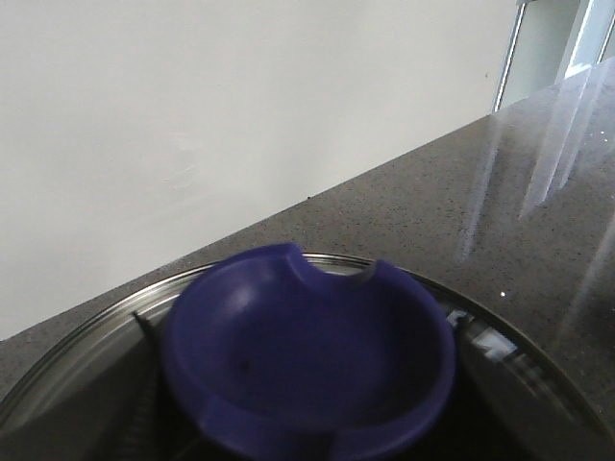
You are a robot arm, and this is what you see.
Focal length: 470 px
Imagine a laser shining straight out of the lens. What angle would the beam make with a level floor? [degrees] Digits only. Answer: 38
